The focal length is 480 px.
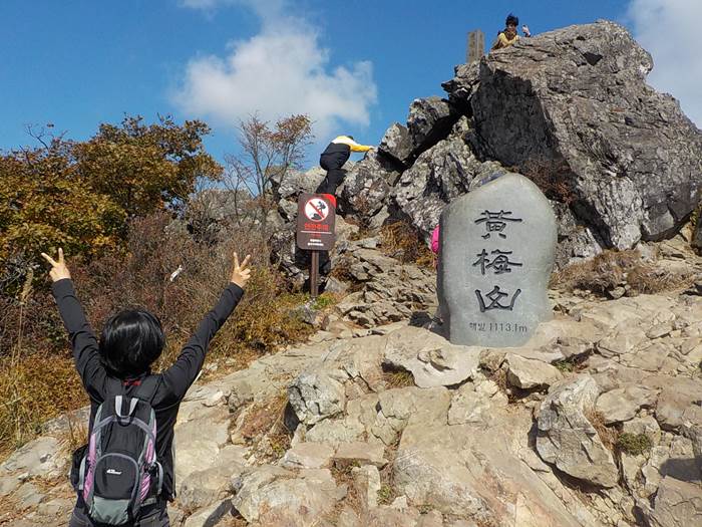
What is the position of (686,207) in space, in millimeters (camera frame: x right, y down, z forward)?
(7137, -1195, 10180)

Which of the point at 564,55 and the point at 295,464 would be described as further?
the point at 564,55

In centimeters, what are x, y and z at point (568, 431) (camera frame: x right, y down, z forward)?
(176, 136, 388)

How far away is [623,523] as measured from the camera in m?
3.55

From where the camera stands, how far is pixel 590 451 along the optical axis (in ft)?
12.4

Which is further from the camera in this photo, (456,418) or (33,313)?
(33,313)

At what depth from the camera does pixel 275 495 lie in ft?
11.3

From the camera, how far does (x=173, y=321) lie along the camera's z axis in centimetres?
803

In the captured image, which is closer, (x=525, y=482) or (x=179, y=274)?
(x=525, y=482)

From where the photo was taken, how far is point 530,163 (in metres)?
11.0

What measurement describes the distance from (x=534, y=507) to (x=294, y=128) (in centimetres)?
1580

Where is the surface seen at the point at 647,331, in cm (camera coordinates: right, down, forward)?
(338, 78, 545)

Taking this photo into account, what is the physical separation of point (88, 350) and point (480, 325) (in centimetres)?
418

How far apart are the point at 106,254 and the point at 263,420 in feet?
18.6

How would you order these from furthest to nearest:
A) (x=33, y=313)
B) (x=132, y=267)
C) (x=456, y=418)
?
(x=132, y=267) → (x=33, y=313) → (x=456, y=418)

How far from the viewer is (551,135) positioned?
35.0ft

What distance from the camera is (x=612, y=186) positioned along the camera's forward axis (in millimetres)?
9961

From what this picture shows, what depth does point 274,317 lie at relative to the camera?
26.9 ft

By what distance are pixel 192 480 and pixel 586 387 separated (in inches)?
141

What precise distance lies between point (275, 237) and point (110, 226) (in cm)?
375

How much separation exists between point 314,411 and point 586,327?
130 inches

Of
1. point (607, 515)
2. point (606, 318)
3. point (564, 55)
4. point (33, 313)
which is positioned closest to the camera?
point (607, 515)

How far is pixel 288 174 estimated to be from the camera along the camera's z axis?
50.5 feet
